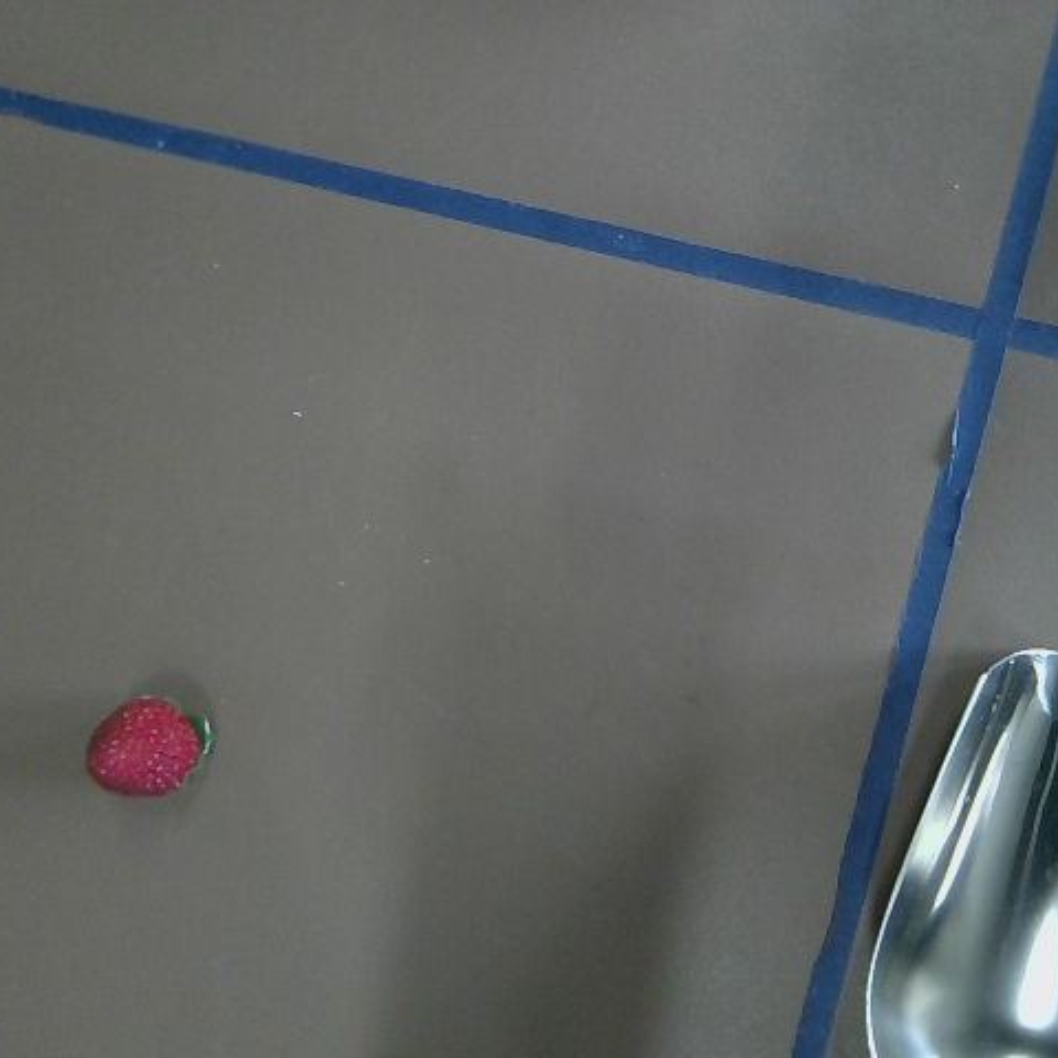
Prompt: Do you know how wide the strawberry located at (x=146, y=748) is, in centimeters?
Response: 3.1cm

